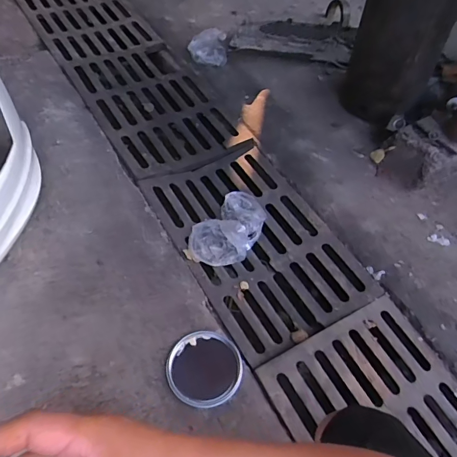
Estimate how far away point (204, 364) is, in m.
0.817
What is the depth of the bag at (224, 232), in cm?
107.1
